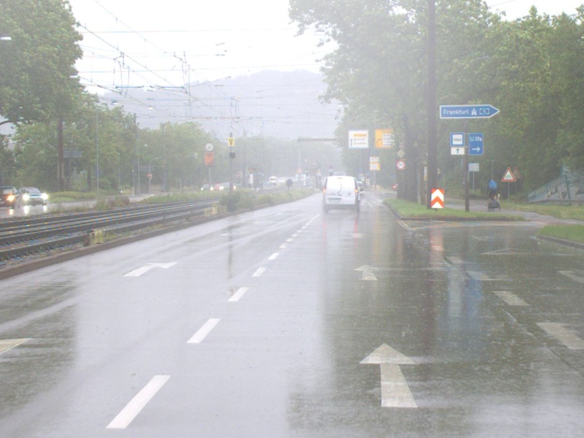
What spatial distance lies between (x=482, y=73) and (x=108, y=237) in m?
41.0

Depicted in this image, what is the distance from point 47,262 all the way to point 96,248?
15.9ft

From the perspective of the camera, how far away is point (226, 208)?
68.1m

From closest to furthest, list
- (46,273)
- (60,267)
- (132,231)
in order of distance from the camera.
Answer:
1. (46,273)
2. (60,267)
3. (132,231)

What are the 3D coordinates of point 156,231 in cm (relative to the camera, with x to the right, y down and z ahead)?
(-335, 30, 4600)

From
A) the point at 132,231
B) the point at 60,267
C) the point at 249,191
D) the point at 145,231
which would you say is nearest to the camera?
the point at 60,267

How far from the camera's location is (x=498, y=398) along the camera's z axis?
253 ft

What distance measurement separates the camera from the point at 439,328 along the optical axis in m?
77.4

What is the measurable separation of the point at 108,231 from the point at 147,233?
20.7 feet

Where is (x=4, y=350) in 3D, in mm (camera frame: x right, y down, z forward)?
(-2574, 1173, 16703)

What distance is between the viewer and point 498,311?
7730 cm

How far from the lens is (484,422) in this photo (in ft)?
253

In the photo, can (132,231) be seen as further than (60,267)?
Yes

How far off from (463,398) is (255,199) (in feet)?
40.1

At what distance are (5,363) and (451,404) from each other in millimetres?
62246

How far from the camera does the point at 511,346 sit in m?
77.1

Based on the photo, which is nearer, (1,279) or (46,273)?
(1,279)

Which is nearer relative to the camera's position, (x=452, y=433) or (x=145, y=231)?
(x=145, y=231)

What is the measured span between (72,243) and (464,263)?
44.9 meters

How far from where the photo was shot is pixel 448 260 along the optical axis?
73984mm

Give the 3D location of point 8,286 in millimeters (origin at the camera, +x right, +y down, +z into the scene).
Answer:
(-3886, 917, 25583)

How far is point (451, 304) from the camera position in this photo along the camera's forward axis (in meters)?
77.5

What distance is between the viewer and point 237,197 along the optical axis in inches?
3138
